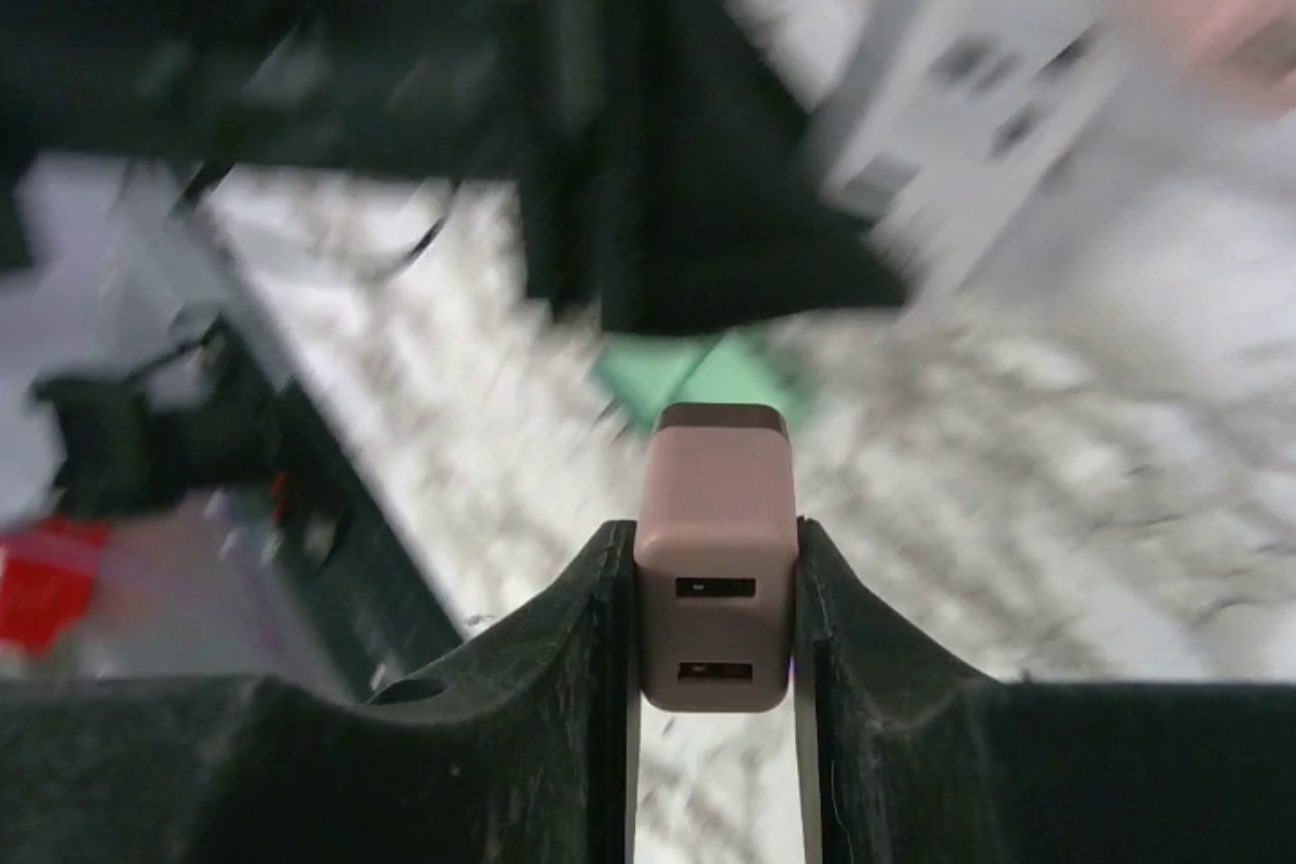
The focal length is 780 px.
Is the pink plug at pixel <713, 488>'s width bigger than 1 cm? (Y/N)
Y
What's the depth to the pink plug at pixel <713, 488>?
13 cm
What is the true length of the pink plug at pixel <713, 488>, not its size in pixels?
6 cm
